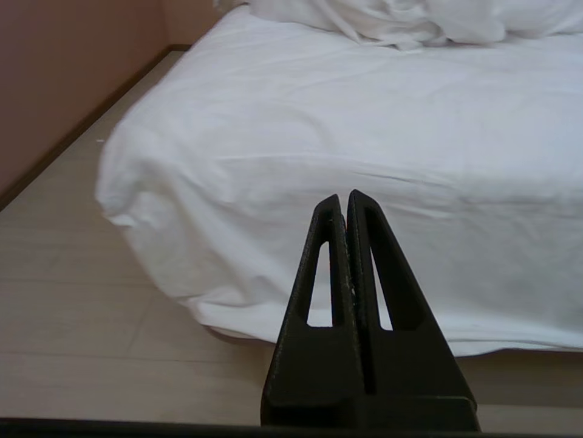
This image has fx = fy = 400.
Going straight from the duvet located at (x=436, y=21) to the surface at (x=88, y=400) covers 36.3 in.
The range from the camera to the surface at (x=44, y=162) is 54.9 in.
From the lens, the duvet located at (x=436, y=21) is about 24.6 in away.
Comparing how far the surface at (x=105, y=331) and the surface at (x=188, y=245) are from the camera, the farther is the surface at (x=105, y=331).
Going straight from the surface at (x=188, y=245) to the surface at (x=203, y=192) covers 3.1 in.
